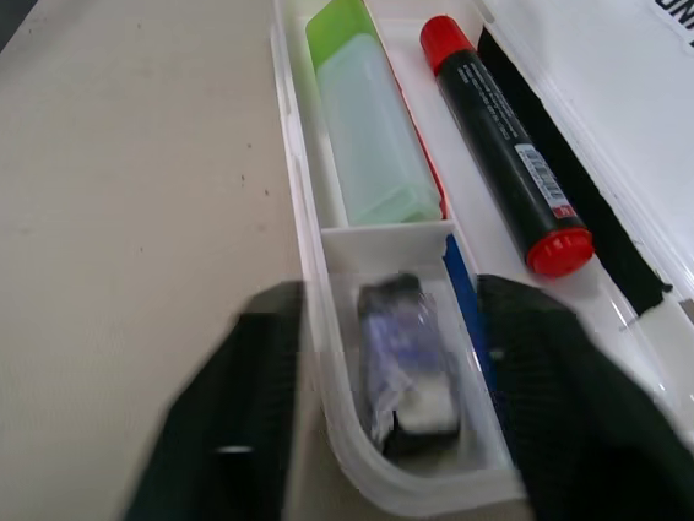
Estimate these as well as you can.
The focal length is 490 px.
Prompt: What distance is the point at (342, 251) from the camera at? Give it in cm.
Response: 13.3 cm

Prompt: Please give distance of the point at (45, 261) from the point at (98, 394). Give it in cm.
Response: 4.7 cm

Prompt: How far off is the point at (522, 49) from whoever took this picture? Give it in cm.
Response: 19.9 cm

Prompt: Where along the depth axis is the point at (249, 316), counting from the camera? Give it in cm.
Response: 8.3 cm

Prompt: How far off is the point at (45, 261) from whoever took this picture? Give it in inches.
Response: 5.4 in

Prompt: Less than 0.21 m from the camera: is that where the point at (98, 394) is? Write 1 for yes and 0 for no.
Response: 1

